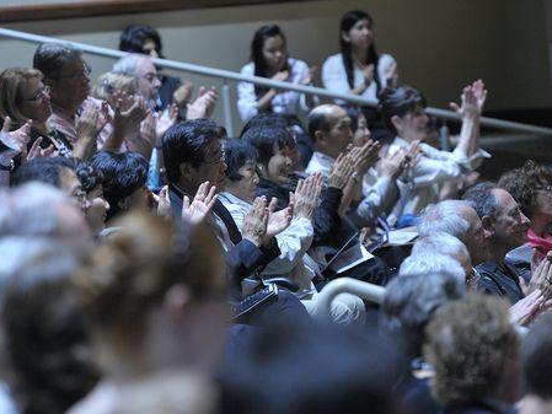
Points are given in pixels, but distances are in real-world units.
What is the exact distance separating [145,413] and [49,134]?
6.79 metres

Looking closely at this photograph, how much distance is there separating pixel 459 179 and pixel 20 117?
3.08 meters

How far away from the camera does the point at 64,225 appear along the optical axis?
16.8 feet

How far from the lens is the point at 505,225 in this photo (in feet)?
31.7

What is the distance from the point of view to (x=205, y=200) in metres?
8.75

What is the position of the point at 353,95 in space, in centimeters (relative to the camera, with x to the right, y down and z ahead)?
(44, -63, 1502)

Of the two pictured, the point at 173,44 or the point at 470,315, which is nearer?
the point at 470,315

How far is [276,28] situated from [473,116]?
8.20 ft

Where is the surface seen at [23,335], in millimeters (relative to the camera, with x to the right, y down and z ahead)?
(-406, 208, 4315)

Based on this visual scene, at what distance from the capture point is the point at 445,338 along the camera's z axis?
5.23 meters

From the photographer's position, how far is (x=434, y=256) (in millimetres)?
7976

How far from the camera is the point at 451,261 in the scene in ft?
26.0

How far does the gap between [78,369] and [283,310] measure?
4253 mm

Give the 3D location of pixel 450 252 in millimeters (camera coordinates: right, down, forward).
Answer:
(529, 138, 8097)

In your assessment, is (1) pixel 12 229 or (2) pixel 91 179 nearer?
(1) pixel 12 229

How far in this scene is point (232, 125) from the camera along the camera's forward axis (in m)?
15.6

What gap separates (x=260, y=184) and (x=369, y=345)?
5973 millimetres

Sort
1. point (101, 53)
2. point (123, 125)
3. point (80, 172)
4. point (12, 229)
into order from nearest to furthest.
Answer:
point (12, 229) < point (80, 172) < point (123, 125) < point (101, 53)

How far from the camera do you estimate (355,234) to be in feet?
35.3

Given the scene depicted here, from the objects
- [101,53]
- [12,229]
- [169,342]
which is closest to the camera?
[169,342]

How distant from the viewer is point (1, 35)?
13813 millimetres

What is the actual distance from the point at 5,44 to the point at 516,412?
404 inches

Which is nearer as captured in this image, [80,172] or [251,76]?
[80,172]
